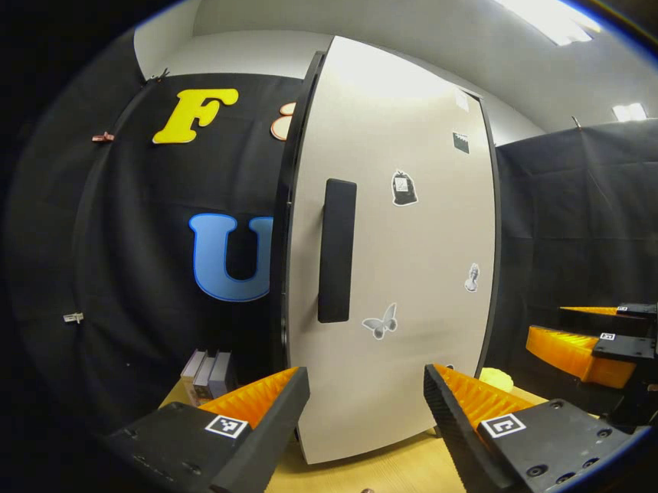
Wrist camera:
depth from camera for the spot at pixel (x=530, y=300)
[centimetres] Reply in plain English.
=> The depth is 86.8 cm.
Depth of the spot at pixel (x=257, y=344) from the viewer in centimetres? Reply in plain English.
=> The camera is 71.0 cm from the spot at pixel (x=257, y=344).
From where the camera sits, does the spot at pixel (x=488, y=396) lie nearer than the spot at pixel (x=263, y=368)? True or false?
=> True.
